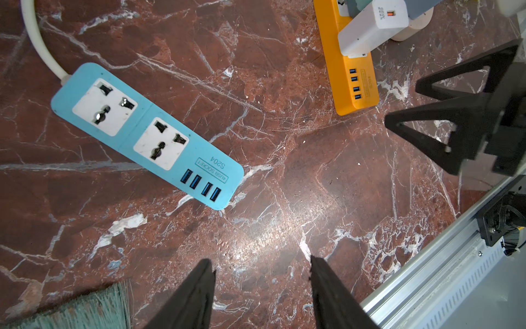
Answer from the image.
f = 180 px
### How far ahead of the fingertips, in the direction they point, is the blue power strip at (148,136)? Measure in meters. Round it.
0.09m

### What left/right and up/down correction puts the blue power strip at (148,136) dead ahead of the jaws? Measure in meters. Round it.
Left 0.10m; up 0.04m

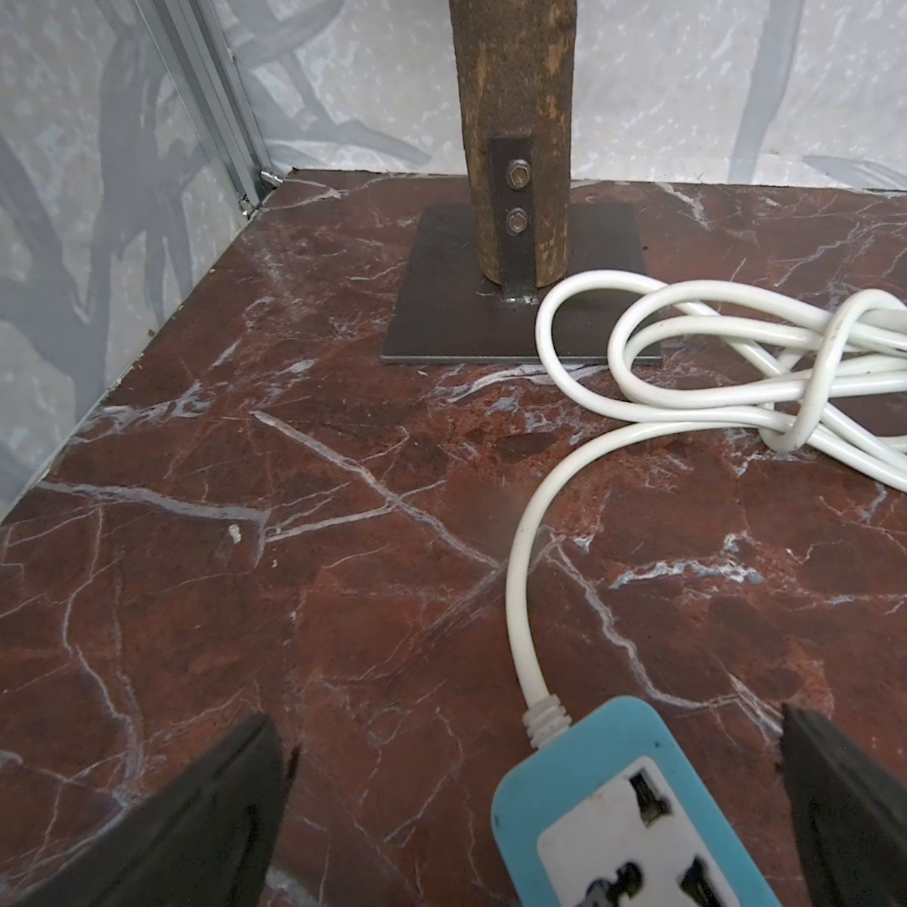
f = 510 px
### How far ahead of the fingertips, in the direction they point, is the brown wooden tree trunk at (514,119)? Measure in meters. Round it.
0.19m

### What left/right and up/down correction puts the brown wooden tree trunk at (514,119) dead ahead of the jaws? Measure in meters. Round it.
Left 0.01m; up 0.11m

